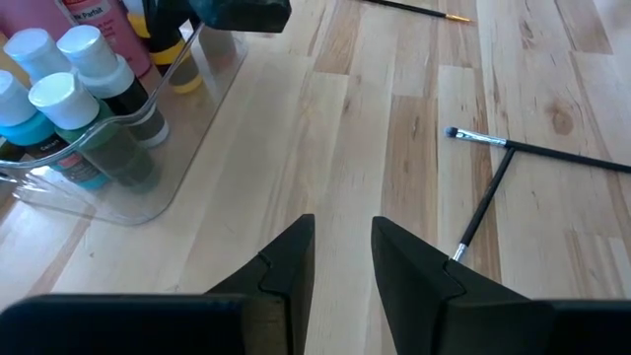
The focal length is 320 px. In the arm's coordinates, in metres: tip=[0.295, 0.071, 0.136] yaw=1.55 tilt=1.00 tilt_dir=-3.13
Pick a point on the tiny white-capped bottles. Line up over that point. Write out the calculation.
Tiny white-capped bottles: pixel (74, 109)
Where the gripper would land: (343, 323)
Error right in the picture ≈ -0.153 m
Error up in the picture ≈ 0.093 m
Picture right, in the arm's axes = (cos(yaw), sin(yaw)) = (cos(1.55), sin(1.55)) = (0.021, 1.000)
Picture up, in the arm's axes = (-sin(yaw), cos(yaw)) = (-1.000, 0.021)
Move = error right × picture right + error up × picture up = -0.153 × (0.021, 1.000) + 0.093 × (-1.000, 0.021) = (-0.096, -0.151) m
New position = tip + move = (0.295, 0.071) + (-0.096, -0.151) = (0.199, -0.080) m
Distance to move = √((-0.096)² + (-0.151)²) = 0.179 m
Already lined up (within 0.02 m)? 0.179 ≥ 0.02, so no
